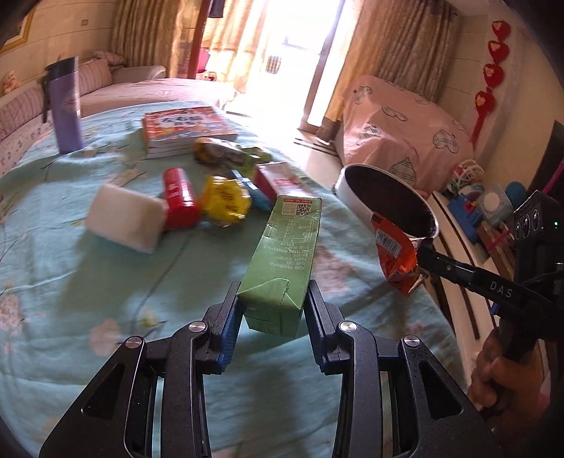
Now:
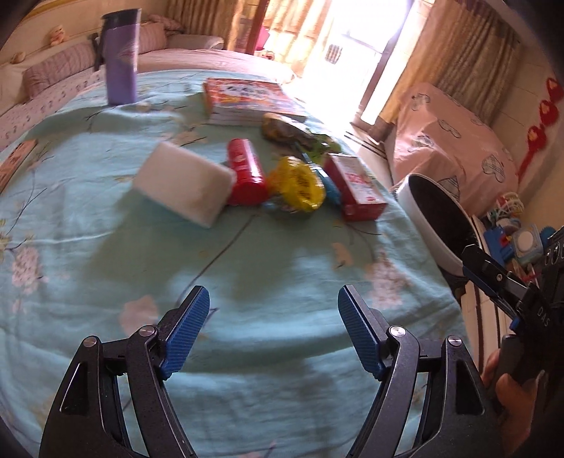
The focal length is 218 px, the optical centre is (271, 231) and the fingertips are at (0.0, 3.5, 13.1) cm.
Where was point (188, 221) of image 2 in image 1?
[135, 250]
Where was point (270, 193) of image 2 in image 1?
[200, 212]
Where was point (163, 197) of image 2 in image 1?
[110, 233]
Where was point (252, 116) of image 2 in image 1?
[185, 144]
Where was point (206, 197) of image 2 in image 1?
[143, 227]
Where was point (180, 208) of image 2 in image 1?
[125, 240]
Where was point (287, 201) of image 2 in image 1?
[214, 217]
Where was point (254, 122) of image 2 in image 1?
[188, 149]
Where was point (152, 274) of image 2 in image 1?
[111, 301]
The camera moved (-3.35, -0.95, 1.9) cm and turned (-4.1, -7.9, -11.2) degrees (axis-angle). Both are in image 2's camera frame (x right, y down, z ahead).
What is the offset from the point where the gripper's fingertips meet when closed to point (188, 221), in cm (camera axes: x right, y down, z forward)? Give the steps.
Match in image 1: (135, 250)
Lens distortion: too large to triangulate
Depth by eye ≈ 17.9 cm
Right of the camera ≈ -7.1 cm
Down from the camera ≈ -0.9 cm
Offset = (right, down, depth) - fingertips = (-7.1, -0.9, 17.9) - (0.0, 3.5, 13.1) = (-7.1, -4.4, 4.8) cm
Between the fingers? no
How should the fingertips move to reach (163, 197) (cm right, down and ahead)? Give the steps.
Match in image 1: (110, 233)
Lens distortion: too large to triangulate
Depth by eye ≈ 15.2 cm
Right of the camera ≈ -8.3 cm
Down from the camera ≈ -2.7 cm
Offset = (right, down, depth) - fingertips = (-8.3, -2.7, 15.2) - (0.0, 3.5, 13.1) = (-8.3, -6.2, 2.1) cm
Between the fingers? no
